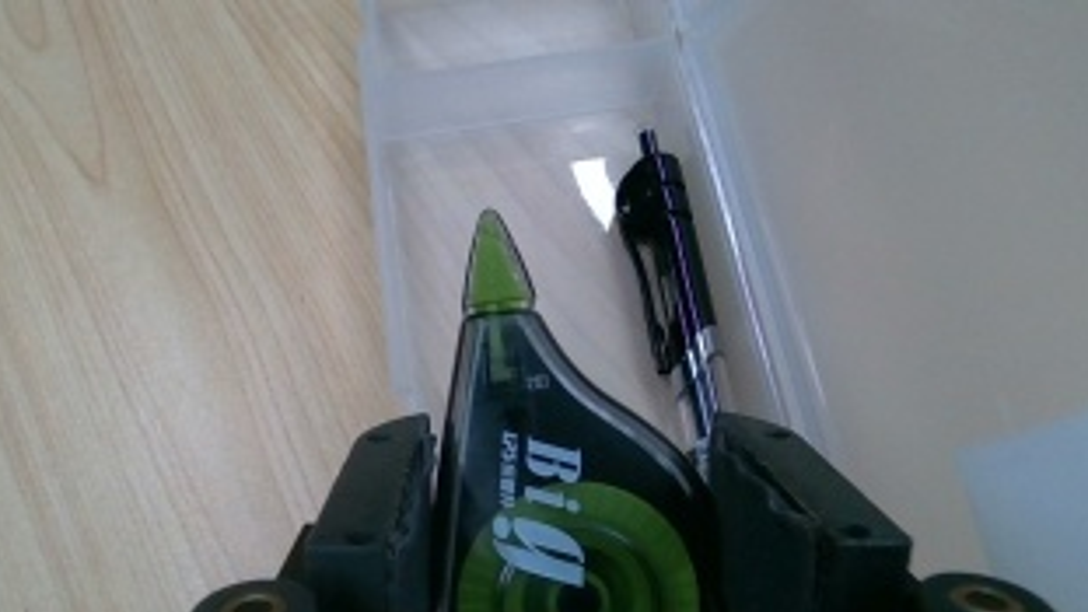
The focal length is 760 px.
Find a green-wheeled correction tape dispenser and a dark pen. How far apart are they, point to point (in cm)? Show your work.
Green-wheeled correction tape dispenser: at (554, 526), depth ≈ 8.9 cm
Dark pen: at (676, 278), depth ≈ 16.5 cm
Gap in the image plane ≈ 5.3 cm
Depth gap = 16.5 - 8.9 = 7.6 cm
Total distance = √(gap in the image plane² + depth gap²) = √(5.3² + 7.6²) = 9.3 cm
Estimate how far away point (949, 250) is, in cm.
17.1
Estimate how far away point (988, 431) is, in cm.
15.7
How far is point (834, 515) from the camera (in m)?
0.074
